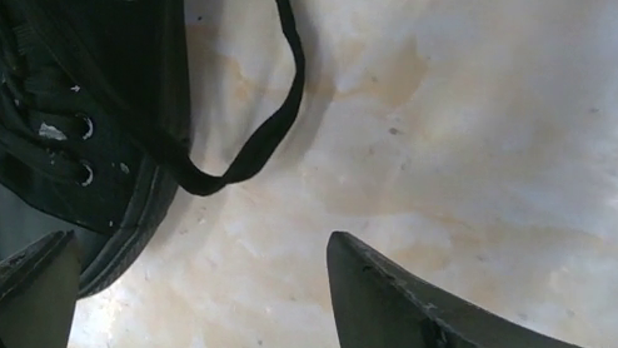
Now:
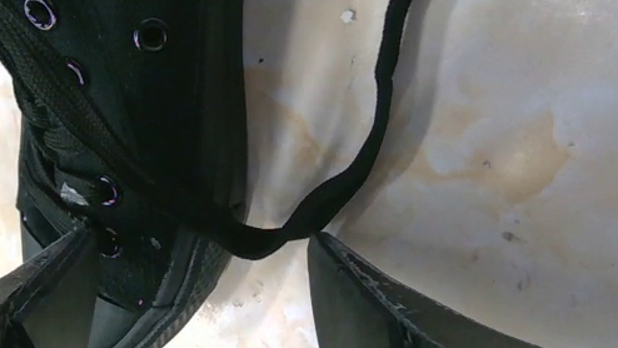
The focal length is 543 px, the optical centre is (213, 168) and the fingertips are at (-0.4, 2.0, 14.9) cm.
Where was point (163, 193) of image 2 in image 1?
[138, 120]
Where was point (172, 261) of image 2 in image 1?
[137, 184]
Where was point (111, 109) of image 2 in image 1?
[94, 50]
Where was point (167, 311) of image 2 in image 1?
[131, 232]
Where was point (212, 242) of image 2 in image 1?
[168, 173]
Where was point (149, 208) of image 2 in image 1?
[120, 135]
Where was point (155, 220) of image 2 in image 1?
[125, 148]
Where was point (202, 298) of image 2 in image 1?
[157, 223]
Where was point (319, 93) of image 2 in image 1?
[250, 40]
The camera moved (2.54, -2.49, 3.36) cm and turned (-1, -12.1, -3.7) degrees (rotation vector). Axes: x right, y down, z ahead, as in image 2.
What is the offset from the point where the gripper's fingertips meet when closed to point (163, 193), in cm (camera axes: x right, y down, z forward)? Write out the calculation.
In image 1: (138, 120)
Lens distortion: small
With the camera's turn undone = (138, 120) rotated by (1, 12.1, 3.7) degrees = (257, 110)
Disparity in x = 257 - 163 = 94 px
Pixels from centre = 257 - 213 = 44 px
Depth = (focal length * move right - pixels from centre * move ahead) / disparity = (543 * 2.54 - 44 * 3.36) / 94 = (1379.22 - 147.84) / 94 = 1231.38 / 94 = 13.1 cm
Right of the camera = (x - centre x) * depth / focal length = (163 - 213) * 13.1 / 543 = -1.2 cm
Down from the camera = (y - centre y) * depth / focal length = (193 - 168) * 13.1 / 543 = 0.6 cm
From the fingertips = (right, down, depth) - fingertips = (-1.2, 0.6, 13.1) - (-0.4, 2.0, 14.9) = (-0.8, -1.4, -1.8) cm
Would closing now pinch that exact spot? no
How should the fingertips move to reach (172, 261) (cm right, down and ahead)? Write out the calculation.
In image 1: (137, 184)
Lens distortion: small
With the camera's turn undone = (137, 184) rotated by (1, 12.1, 3.7) degrees = (252, 173)
Disparity in y = 173 - 261 = -88 px
Pixels from centre = 173 - 168 = 5 px
Depth = (focal length * move down - pixels from centre * move ahead) / disparity = (543 * (-2.49) - 5 * 3.36) / (-88) = (-1352.07 - 16.8) / (-88) = -1368.87 / (-88) = 15.6 cm
Right of the camera = (x - centre x) * depth / focal length = (172 - 213) * 15.6 / 543 = -1.2 cm
Down from the camera = (y - centre y) * depth / focal length = (261 - 168) * 15.6 / 543 = 2.7 cm
From the fingertips = (right, down, depth) - fingertips = (-1.2, 2.7, 15.6) - (-0.4, 2.0, 14.9) = (-0.8, 0.7, 0.7) cm
Would closing now pinch that exact spot? yes
